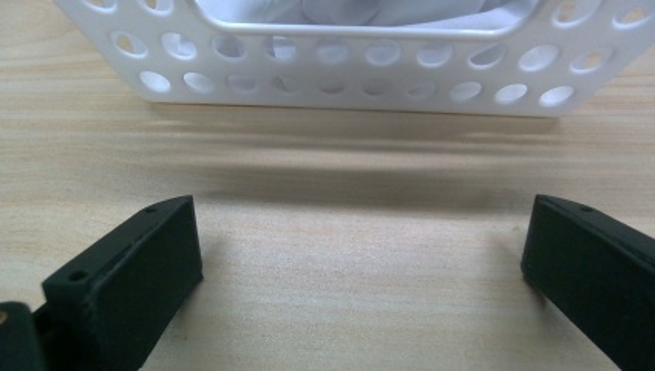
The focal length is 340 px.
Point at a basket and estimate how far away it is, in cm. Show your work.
Location: (524, 67)
Endpoints: (107, 58), (632, 58)
Size in pixels = 632 − 107 = 525 px
Physical size ≈ 14.7 cm
Distance = focal length × physical size / size in pixels = 340 × 14.7 / 525 = 9.5 cm
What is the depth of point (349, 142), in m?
0.115
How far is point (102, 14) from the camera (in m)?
0.083
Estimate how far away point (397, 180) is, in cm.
10.9
